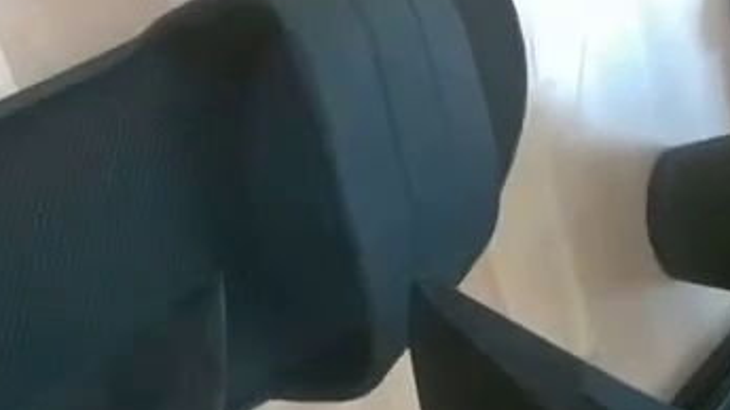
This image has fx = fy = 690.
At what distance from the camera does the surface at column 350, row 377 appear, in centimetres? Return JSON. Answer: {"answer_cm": 15.7}
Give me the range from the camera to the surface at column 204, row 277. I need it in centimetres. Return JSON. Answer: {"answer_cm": 15.7}
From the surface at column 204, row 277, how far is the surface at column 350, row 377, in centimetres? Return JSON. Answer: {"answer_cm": 4.0}
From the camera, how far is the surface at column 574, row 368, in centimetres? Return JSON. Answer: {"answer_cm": 7.6}
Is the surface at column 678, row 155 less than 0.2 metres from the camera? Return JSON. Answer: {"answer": false}
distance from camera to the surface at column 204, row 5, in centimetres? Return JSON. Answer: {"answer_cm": 14.6}
